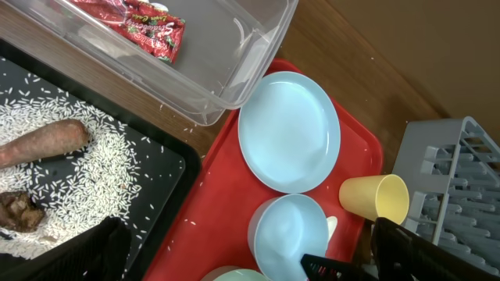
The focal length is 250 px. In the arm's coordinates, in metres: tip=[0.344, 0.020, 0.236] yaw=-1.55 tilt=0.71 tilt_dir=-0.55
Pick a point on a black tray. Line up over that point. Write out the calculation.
Black tray: pixel (164, 192)
Spot straight below the gripper: (166, 188)
Offset right in the picture ~ -0.002 m
Offset up in the picture ~ -0.004 m
Picture right, in the arm's axes = (cos(yaw), sin(yaw)) = (cos(-1.55), sin(-1.55)) = (0.021, -1.000)
Picture up, in the arm's axes = (-sin(yaw), cos(yaw)) = (1.000, 0.021)
Move = offset right * picture right + offset up * picture up = -0.002 * (0.021, -1.000) + (-0.004) * (1.000, 0.021) = (-0.004, 0.002) m
New position = tip + move = (0.344, 0.020) + (-0.004, 0.002) = (0.340, 0.022) m
Distance to move = sqrt((-0.004)**2 + 0.002**2) = 0.004 m
Lined up to begin with (within 0.02 m)? 0.004 < 0.02, so yes
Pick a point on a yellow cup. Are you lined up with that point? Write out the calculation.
Yellow cup: pixel (373, 197)
Spot straight below the gripper: (166, 188)
Offset right in the picture ~ 0.273 m
Offset up in the picture ~ -0.013 m
Picture right, in the arm's axes = (cos(yaw), sin(yaw)) = (cos(-1.55), sin(-1.55)) = (0.021, -1.000)
Picture up, in the arm's axes = (-sin(yaw), cos(yaw)) = (1.000, 0.021)
Move = offset right * picture right + offset up * picture up = 0.273 * (0.021, -1.000) + (-0.013) * (1.000, 0.021) = (-0.007, -0.273) m
New position = tip + move = (0.344, 0.020) + (-0.007, -0.273) = (0.337, -0.253) m
Distance to move = sqrt((-0.007)**2 + (-0.273)**2) = 0.273 m
Lined up (within 0.02 m)? 0.273 >= 0.02, so no
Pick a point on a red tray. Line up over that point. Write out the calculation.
Red tray: pixel (204, 246)
Spot straight below the gripper: (166, 188)
Offset right in the picture ~ 0.051 m
Offset up in the picture ~ -0.075 m
Picture right, in the arm's axes = (cos(yaw), sin(yaw)) = (cos(-1.55), sin(-1.55)) = (0.021, -1.000)
Picture up, in the arm's axes = (-sin(yaw), cos(yaw)) = (1.000, 0.021)
Move = offset right * picture right + offset up * picture up = 0.051 * (0.021, -1.000) + (-0.075) * (1.000, 0.021) = (-0.074, -0.053) m
New position = tip + move = (0.344, 0.020) + (-0.074, -0.053) = (0.270, -0.033) m
Distance to move = sqrt((-0.074)**2 + (-0.053)**2) = 0.091 m
Lined up to begin with (within 0.02 m)? 0.091 >= 0.02, so no
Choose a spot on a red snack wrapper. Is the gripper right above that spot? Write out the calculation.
Red snack wrapper: pixel (141, 23)
Spot straight below the gripper: (166, 188)
Offset right in the picture ~ -0.041 m
Offset up in the picture ~ 0.192 m
Picture right, in the arm's axes = (cos(yaw), sin(yaw)) = (cos(-1.55), sin(-1.55)) = (0.021, -1.000)
Picture up, in the arm's axes = (-sin(yaw), cos(yaw)) = (1.000, 0.021)
Move = offset right * picture right + offset up * picture up = -0.041 * (0.021, -1.000) + 0.192 * (1.000, 0.021) = (0.191, 0.045) m
New position = tip + move = (0.344, 0.020) + (0.191, 0.045) = (0.535, 0.065) m
Distance to move = sqrt(0.191**2 + 0.045**2) = 0.196 m
Lined up (within 0.02 m)? 0.196 >= 0.02, so no
